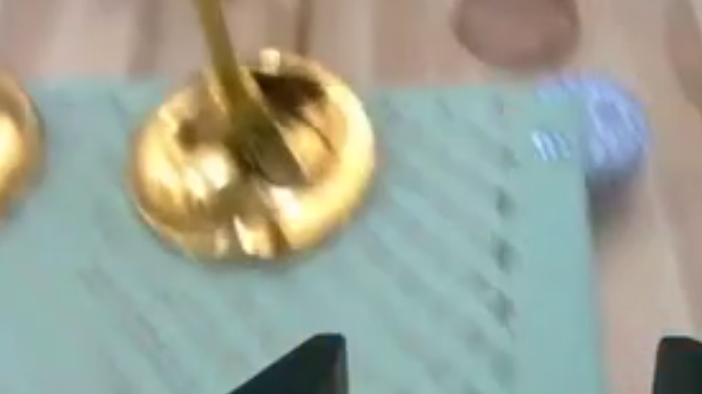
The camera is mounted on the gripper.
Which is more close to camera, the spot at pixel x=146, y=29 or the spot at pixel x=57, y=288?
=> the spot at pixel x=57, y=288
how far away is the spot at pixel x=153, y=158 from the camera in this shot
=> approximately 22.6cm
Need the farther of the spot at pixel x=227, y=387 and the spot at pixel x=680, y=85 from the camera.
=> the spot at pixel x=680, y=85
